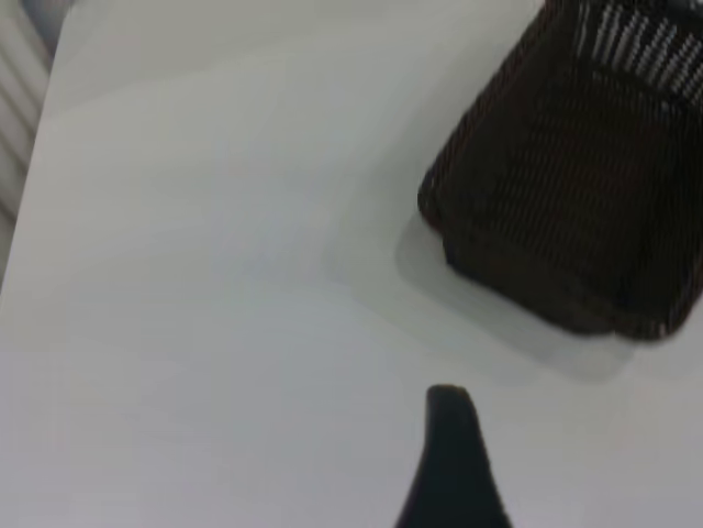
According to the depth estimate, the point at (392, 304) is fifty-four centimetres from the camera.
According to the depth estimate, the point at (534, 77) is fifty-five centimetres from the camera.
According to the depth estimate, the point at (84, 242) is fifty-seven centimetres from the camera.
